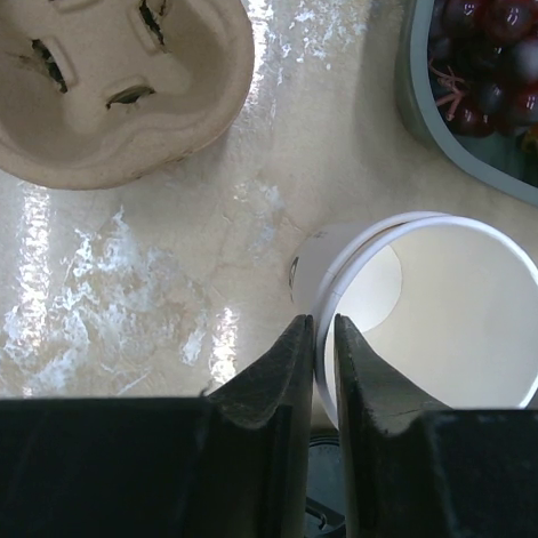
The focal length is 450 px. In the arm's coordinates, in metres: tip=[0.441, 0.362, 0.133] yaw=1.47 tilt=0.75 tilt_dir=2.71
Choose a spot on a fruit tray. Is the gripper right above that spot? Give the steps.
Fruit tray: at (426, 126)
Where the gripper would land: (323, 324)
Gap right in the picture ≈ 0.063 m
Gap up in the picture ≈ 0.072 m
Picture right, in the arm's axes = (cos(yaw), sin(yaw)) = (cos(1.47), sin(1.47)) = (0.101, 0.995)
Picture up, in the arm's axes = (-sin(yaw), cos(yaw)) = (-0.995, 0.101)
Move = gap right * picture right + gap up * picture up = 0.063 * (0.101, 0.995) + 0.072 * (-0.995, 0.101) = (-0.065, 0.070) m
Target = tip + move = (0.441, 0.362) + (-0.065, 0.070) = (0.376, 0.432) m
Distance to move = sqrt((-0.065)^2 + 0.070^2) = 0.096 m
Lined up (within 0.02 m)? 0.096 >= 0.02, so no
